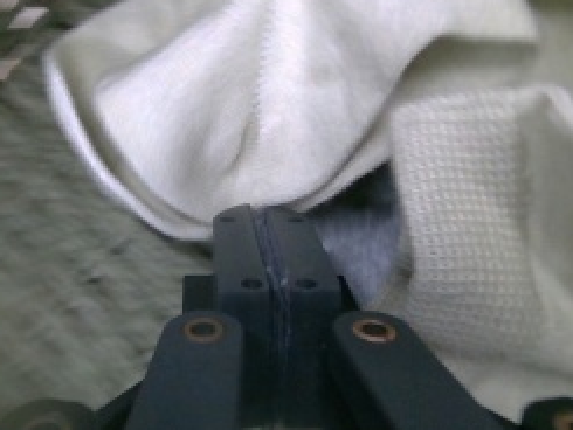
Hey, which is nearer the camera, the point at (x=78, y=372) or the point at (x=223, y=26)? point at (x=223, y=26)
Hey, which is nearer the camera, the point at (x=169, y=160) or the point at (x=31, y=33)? point at (x=169, y=160)
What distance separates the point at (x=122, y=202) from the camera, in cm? 12.2
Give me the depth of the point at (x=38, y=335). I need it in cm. 12.6
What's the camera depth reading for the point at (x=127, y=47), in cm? 11.7
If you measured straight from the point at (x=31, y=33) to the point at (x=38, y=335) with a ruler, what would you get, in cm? 8.1
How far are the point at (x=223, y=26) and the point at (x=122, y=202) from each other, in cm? 4.9
